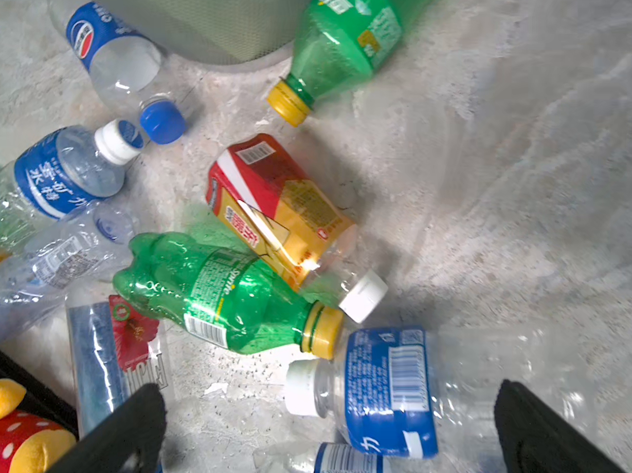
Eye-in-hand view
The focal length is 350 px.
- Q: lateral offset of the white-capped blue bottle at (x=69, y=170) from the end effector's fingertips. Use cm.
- About 19.7 cm to the left.
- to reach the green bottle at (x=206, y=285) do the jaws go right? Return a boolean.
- False
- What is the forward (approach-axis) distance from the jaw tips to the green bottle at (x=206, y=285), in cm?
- I'd say 11.5 cm.
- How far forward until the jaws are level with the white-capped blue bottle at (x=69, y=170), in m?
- Estimated 0.191 m.
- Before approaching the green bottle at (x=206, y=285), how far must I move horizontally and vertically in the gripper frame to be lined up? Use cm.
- Go 7.5 cm to the left and 5.5 cm down.
